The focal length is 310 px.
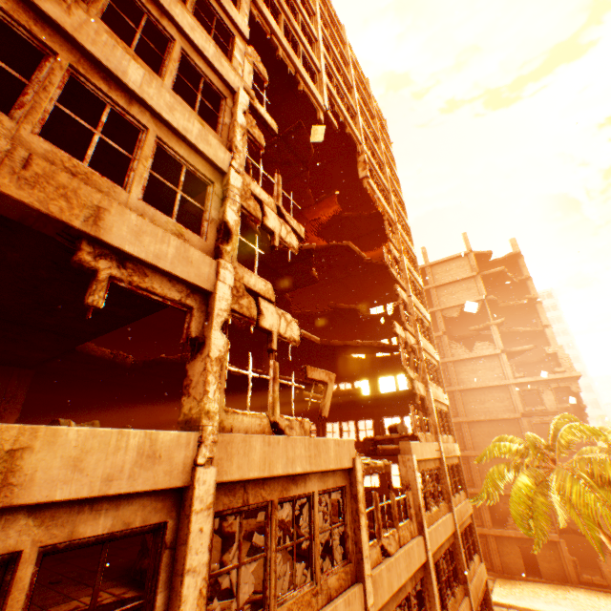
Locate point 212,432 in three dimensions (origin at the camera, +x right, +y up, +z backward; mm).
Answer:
(-1423, -1949, -4672)

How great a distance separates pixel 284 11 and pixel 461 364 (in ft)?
108

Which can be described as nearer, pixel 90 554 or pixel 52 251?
pixel 52 251

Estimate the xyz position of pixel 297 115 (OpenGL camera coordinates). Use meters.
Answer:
(-0.48, 11.19, -18.03)

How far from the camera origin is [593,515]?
1271 centimetres

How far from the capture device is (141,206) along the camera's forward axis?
4.88 metres

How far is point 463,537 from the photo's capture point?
50.7 ft

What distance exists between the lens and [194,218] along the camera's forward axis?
502 inches

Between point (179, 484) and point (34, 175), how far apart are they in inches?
167

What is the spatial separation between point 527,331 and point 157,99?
40882 mm

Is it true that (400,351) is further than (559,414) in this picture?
No

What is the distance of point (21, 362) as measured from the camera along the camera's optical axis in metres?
10.0

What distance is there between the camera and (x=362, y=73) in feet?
95.2

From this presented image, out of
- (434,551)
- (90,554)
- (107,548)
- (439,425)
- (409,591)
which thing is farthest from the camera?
(439,425)

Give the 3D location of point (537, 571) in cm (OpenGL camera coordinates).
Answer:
(1971, -2255, -2591)

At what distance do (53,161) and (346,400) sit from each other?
18114mm

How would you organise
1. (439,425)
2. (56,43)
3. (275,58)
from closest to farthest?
1. (56,43)
2. (275,58)
3. (439,425)

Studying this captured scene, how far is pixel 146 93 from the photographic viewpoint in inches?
214

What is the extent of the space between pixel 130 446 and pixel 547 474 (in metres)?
20.4

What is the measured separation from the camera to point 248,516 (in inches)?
359

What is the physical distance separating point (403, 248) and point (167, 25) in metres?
19.5

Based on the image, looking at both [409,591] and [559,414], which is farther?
[559,414]

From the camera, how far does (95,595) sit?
3238 millimetres
